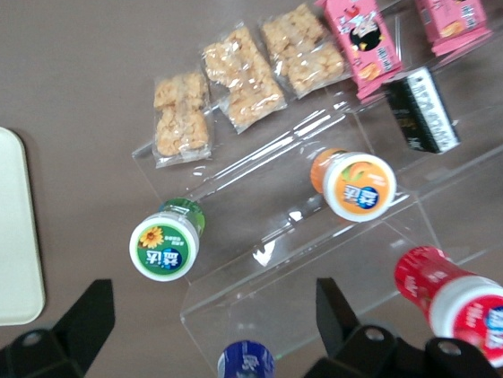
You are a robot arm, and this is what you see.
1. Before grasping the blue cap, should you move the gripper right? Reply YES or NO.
YES.
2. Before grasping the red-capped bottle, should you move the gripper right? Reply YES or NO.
YES.
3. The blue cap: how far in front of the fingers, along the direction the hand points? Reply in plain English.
11.5 cm from the fingertips.
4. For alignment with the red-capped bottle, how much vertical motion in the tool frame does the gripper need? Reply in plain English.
Nudge it 4.4 cm down.
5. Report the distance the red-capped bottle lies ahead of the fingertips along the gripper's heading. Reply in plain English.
About 6.1 cm along the axis.
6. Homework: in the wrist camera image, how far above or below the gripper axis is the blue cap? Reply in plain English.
Moving 12.8 cm down aligns it.
